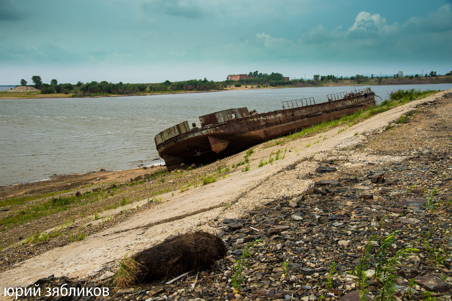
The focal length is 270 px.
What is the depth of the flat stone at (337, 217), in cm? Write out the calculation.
Opposite edges: (329, 218), (348, 218)
Physical size ~ 30.2 cm
Apparent size = 348 - 329 = 19 px
Distance from the camera = focal length * physical size / apparent size = 270 * 30.2 / 19 = 429.2 cm
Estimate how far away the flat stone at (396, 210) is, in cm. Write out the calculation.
Opposite edges: (386, 209), (403, 211)
Physical size ~ 27.3 cm
Apparent size = sqrt((403 - 386)**2 + (211 - 209)**2) = 17 px
Distance from the camera = focal length * physical size / apparent size = 270 * 27.3 / 17 = 433.6 cm
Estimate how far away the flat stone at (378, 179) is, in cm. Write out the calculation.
Opposite edges: (370, 179), (384, 179)
Physical size ~ 26.9 cm
Apparent size = 384 - 370 = 14 px
Distance from the camera = focal length * physical size / apparent size = 270 * 26.9 / 14 = 518.8 cm
